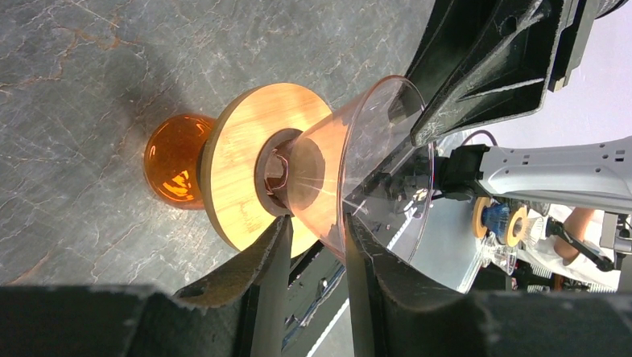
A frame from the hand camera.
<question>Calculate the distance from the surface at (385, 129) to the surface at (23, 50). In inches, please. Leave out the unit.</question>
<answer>9.7</answer>
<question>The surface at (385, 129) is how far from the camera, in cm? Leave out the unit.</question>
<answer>20.8</answer>
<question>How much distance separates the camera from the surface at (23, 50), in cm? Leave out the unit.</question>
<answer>23.4</answer>
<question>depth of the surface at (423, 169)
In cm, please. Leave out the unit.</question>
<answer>22.4</answer>
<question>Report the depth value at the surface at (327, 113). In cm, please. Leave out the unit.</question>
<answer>25.6</answer>
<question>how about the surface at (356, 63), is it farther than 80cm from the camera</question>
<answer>No</answer>
